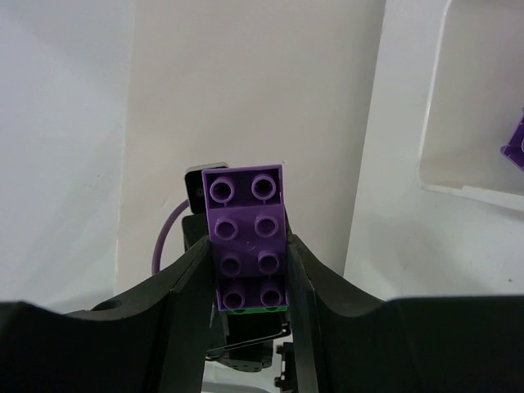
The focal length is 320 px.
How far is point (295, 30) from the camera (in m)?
0.729
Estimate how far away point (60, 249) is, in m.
0.832
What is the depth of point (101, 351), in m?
0.049
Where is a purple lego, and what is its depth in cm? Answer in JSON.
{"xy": [244, 196], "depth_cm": 13.1}
